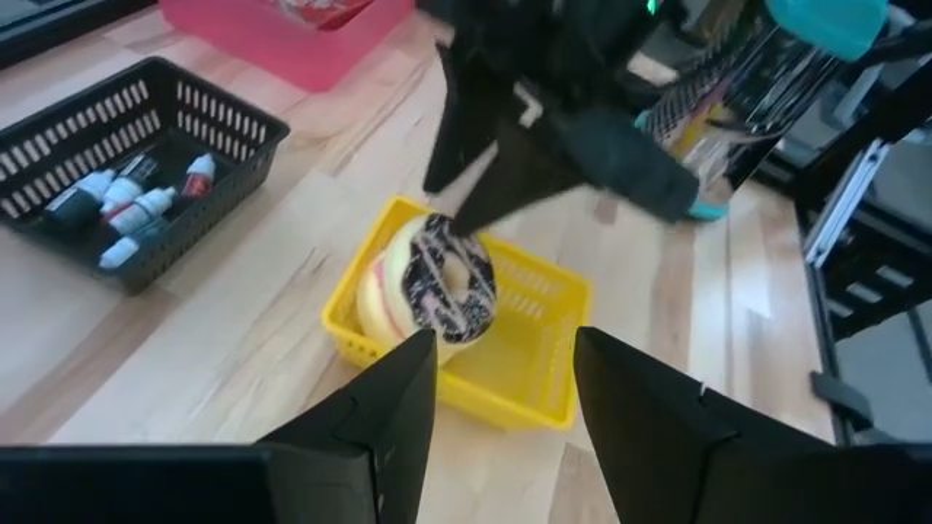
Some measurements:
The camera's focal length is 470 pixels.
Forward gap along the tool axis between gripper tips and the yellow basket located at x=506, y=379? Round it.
For the fingertips to be even with the yellow basket located at x=506, y=379, the arm must advance 19 cm.
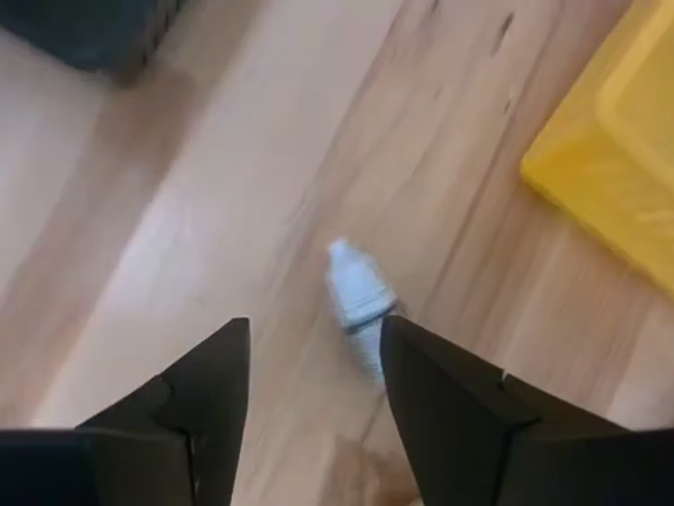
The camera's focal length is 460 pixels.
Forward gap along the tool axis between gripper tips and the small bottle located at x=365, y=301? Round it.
For the fingertips to be even with the small bottle located at x=365, y=301, the arm must advance 4 cm.
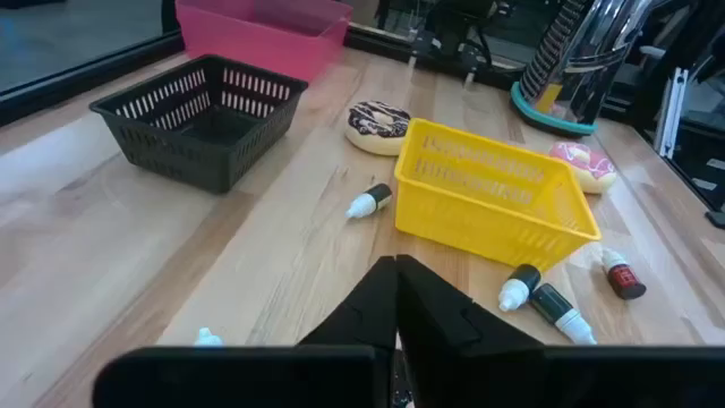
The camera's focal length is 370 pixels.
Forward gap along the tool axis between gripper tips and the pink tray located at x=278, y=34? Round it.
For the fingertips to be even with the pink tray located at x=278, y=34, the arm must advance 39 cm.
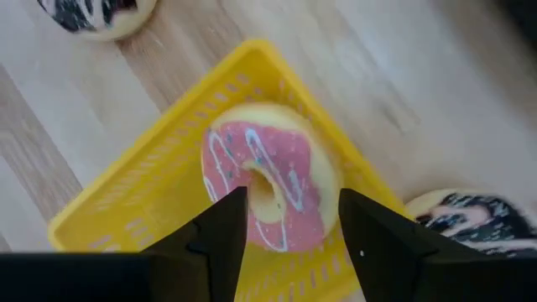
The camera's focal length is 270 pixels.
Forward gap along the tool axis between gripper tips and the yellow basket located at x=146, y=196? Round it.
For the fingertips to be even with the yellow basket located at x=146, y=196, the arm must advance 7 cm.
